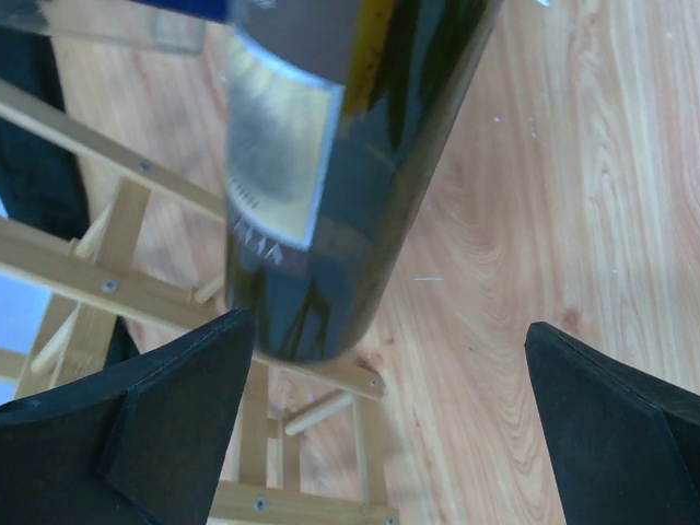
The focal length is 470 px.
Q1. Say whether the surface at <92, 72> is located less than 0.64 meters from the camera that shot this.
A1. Yes.

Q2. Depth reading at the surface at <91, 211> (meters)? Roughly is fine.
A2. 0.53 meters.

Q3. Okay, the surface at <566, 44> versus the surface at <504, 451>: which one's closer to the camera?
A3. The surface at <566, 44>.

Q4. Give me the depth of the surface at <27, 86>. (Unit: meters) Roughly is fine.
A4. 0.48 meters.

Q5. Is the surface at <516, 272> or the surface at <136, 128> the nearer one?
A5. The surface at <516, 272>.

